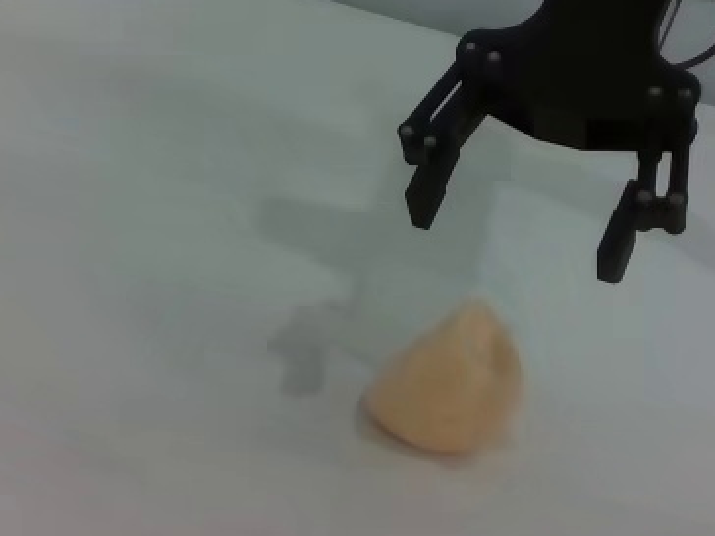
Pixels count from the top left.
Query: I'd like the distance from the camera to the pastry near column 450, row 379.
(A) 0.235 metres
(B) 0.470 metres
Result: (B) 0.470 metres
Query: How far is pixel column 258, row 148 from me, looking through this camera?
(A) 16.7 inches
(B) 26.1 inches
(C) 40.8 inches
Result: (B) 26.1 inches
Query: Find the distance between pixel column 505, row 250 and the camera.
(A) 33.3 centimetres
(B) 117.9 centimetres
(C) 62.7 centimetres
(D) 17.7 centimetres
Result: (C) 62.7 centimetres
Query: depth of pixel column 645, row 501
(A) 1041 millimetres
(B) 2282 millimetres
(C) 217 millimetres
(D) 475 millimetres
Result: (D) 475 millimetres
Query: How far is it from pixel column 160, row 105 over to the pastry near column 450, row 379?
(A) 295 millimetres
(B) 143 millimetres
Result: (A) 295 millimetres
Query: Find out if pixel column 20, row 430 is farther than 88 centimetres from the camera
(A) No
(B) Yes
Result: (A) No
